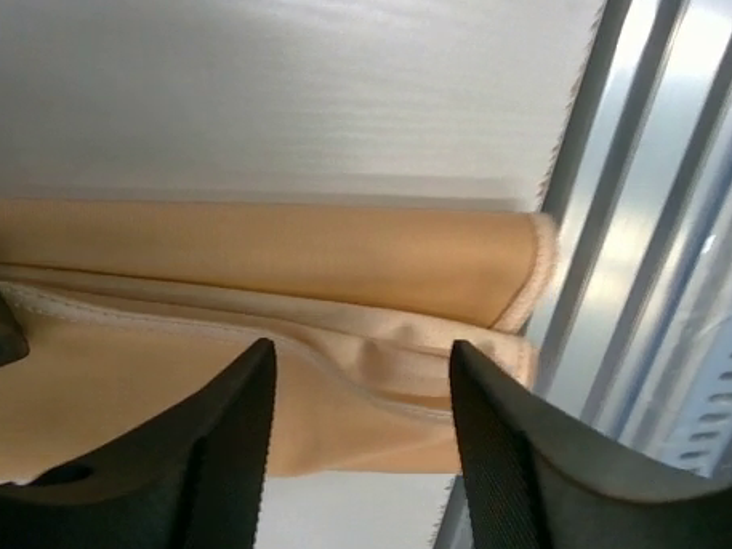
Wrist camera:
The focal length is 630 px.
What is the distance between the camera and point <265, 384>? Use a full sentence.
Seen from the camera, point <265, 384> lies at a depth of 5.1 inches.

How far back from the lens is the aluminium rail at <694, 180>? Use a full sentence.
The camera's distance to the aluminium rail at <694, 180> comes out to 8.4 inches.

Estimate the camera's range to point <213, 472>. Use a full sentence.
The estimated depth of point <213, 472> from the camera is 3.5 inches.

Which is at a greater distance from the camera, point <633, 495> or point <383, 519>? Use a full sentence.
Seen from the camera, of point <633, 495> and point <383, 519> the further one is point <383, 519>.

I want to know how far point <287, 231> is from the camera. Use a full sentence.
Along the camera's viewing axis, point <287, 231> is 7.2 inches out.

